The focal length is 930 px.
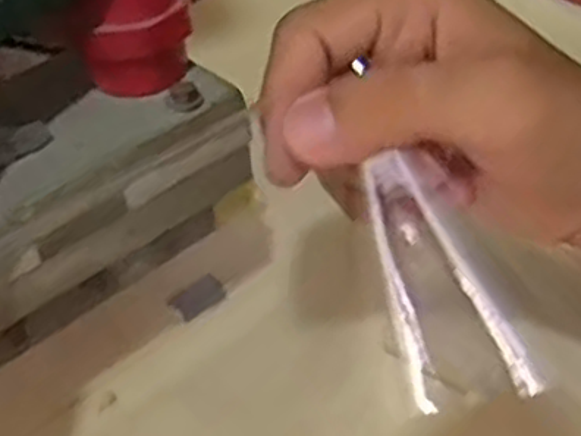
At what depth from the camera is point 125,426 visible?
1.187 feet

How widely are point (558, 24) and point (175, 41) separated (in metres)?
0.337

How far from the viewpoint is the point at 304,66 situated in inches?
9.57

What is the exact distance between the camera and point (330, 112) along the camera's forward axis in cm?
23.0

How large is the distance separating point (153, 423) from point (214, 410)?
0.024 metres

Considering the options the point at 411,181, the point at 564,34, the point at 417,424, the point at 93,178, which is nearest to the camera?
the point at 411,181

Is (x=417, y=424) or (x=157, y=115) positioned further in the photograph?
(x=417, y=424)

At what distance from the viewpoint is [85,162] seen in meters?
0.275

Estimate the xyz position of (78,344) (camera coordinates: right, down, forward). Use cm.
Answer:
(-8.7, 5.2, 39.4)

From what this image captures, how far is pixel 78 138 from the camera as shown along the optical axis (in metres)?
0.275

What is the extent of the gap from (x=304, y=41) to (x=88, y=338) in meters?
0.200

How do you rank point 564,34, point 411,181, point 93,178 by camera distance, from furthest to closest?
point 564,34
point 93,178
point 411,181

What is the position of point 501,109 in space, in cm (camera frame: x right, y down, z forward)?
(5.1, -2.6, 22.1)

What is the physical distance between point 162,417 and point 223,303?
0.063 m

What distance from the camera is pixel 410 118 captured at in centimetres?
22.5

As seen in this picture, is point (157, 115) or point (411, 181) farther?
point (157, 115)

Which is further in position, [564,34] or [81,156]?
[564,34]

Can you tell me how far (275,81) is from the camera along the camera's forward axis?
24.4cm

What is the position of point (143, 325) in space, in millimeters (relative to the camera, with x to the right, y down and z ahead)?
(-62, 45, 403)

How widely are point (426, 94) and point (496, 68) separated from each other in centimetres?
2.0

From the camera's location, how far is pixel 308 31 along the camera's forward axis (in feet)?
0.805

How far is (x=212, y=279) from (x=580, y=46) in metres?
0.281

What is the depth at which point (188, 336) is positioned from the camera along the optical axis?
1.303 ft
